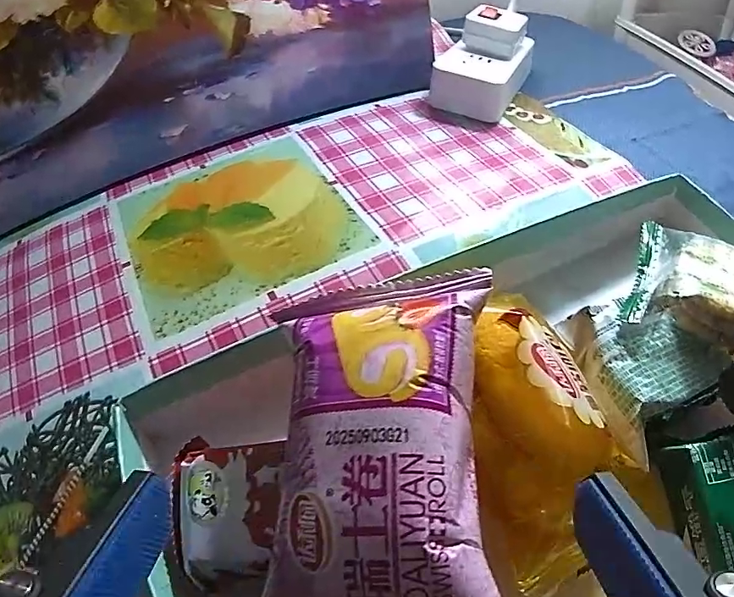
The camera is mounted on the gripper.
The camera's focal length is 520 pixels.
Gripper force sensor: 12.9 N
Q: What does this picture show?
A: A gripper is over an open box of packaged snacks on a table with a patterned cover, with a white plug adapter and a painted picture behind.
Q: Is the camera closer to point column 626, row 527 than to point column 674, row 285? (Y/N)
A: Y.
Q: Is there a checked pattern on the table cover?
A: Yes, there is.
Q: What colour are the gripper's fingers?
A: Blue.
Q: Who's farther from the camera here, the tray at column 668, row 192 or point column 271, row 141?
A: Point column 271, row 141.
Q: How far does the camera sit from point column 186, row 540? A rough figure will do.
A: 13 centimeters.
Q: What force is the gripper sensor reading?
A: The gripper force sensor reads 12.9 N.
